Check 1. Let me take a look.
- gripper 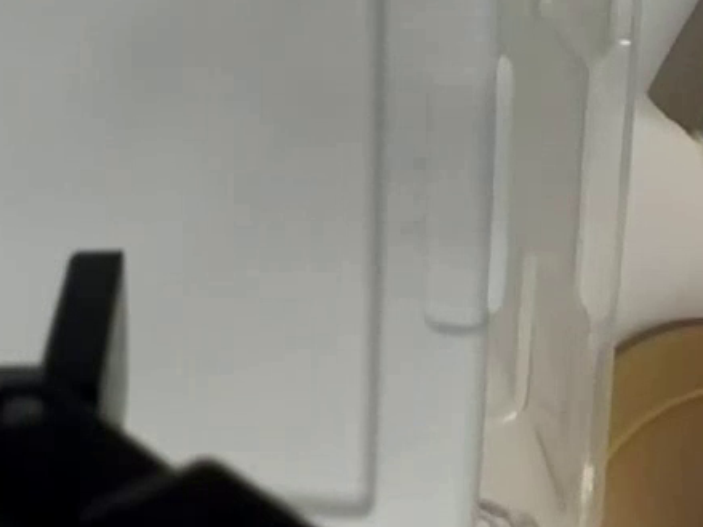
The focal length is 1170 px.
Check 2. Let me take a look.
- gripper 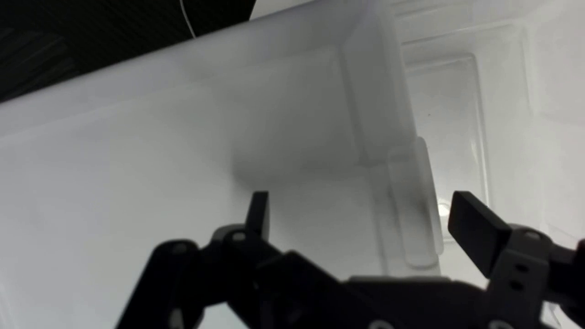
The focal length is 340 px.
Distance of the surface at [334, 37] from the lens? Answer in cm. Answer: 14.6 centimeters
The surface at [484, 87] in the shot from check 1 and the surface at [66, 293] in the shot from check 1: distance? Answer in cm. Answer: 13.8 centimeters
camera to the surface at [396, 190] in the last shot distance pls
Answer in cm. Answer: 15.7 centimeters
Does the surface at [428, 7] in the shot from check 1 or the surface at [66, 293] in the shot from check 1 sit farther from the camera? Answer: the surface at [428, 7] in the shot from check 1
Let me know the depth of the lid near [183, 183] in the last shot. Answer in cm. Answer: 17.6 centimeters
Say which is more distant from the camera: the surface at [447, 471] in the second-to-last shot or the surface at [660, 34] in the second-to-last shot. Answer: the surface at [660, 34] in the second-to-last shot
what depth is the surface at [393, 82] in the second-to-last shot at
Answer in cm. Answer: 25.5 centimeters
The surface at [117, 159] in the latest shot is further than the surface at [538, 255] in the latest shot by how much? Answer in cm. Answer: 7.4 centimeters
